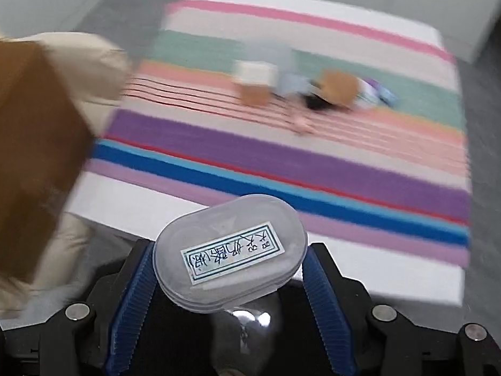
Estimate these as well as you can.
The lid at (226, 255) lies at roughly 112 millimeters from the camera.
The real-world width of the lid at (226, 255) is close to 37 millimeters.
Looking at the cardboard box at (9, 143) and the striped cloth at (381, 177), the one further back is the striped cloth.
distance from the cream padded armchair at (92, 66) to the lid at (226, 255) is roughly 512 millimeters
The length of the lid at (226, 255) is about 57 millimeters.
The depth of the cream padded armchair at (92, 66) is 522 millimeters.
